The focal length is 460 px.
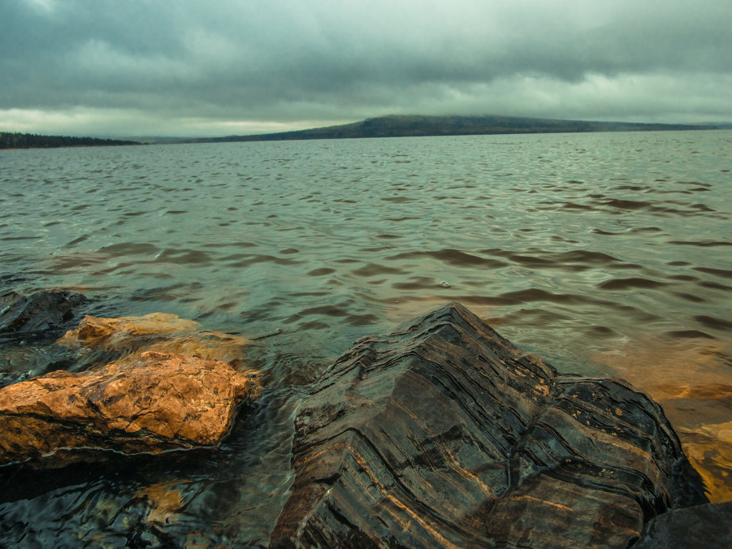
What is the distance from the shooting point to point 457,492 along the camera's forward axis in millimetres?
2324

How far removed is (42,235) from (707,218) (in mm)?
15825

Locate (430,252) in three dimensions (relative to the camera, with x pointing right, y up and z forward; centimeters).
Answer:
(128, 43, 884)

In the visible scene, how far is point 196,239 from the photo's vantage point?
1090 cm

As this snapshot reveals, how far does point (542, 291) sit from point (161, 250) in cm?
760

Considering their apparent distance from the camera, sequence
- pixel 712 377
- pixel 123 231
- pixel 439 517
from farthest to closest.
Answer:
pixel 123 231, pixel 712 377, pixel 439 517

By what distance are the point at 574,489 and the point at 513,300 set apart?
415cm

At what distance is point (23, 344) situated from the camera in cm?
550

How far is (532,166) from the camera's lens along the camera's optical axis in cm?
2833

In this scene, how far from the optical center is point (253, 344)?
529 centimetres

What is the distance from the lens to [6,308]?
6.21m

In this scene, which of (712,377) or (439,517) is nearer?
(439,517)

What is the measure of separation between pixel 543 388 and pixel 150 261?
8.12 m

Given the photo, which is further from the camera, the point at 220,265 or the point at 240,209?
the point at 240,209

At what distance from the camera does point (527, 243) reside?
9.14 m

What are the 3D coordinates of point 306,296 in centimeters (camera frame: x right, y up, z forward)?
(-84, -31, 687)

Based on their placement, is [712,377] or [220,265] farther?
[220,265]

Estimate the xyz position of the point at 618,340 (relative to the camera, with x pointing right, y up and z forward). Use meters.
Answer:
(2.77, -0.72, 4.84)

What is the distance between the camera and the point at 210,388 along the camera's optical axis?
11.9 feet

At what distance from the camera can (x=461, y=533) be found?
2.14 metres

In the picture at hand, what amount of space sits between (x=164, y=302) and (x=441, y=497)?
18.7ft

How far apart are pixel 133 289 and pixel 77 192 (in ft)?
56.4

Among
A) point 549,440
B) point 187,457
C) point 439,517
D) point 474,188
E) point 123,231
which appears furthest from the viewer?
point 474,188
